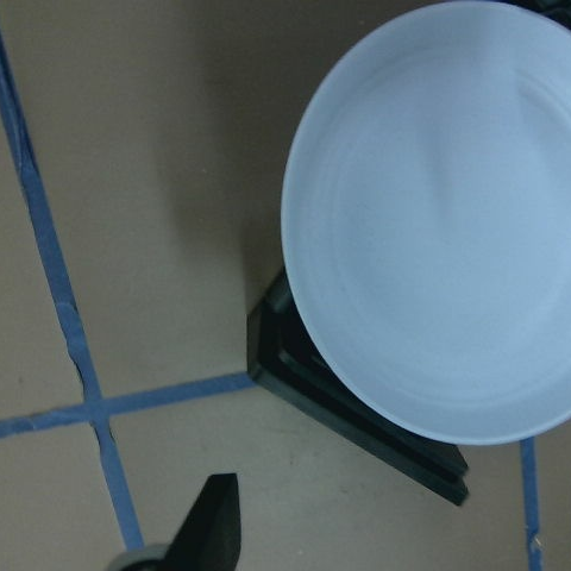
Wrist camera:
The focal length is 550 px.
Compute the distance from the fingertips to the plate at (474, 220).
Roughly 15.8 centimetres.
